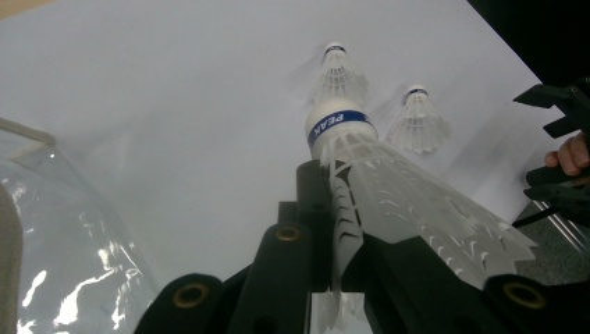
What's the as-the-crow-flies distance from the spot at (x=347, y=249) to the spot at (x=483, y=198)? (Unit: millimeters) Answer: 363
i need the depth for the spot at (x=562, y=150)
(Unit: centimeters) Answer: 31.9
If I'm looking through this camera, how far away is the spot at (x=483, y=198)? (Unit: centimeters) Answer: 36.7
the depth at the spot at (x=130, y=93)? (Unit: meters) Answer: 0.298
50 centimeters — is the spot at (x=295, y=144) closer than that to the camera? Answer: yep
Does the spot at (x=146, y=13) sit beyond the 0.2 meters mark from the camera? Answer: yep
